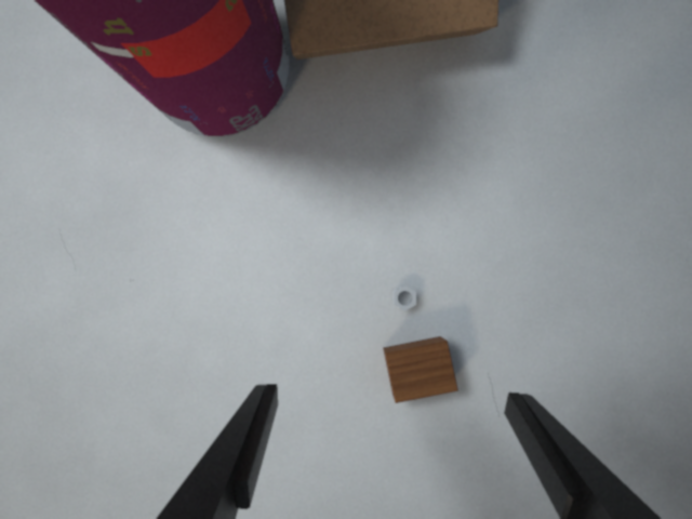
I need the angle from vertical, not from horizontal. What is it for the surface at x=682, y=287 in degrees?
90 degrees

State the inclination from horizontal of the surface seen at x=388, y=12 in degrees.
29 degrees

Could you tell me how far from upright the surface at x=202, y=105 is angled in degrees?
0 degrees

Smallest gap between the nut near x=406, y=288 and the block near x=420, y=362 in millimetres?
14 mm

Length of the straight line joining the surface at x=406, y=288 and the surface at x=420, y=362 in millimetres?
32 mm

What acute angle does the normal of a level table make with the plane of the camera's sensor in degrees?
86 degrees

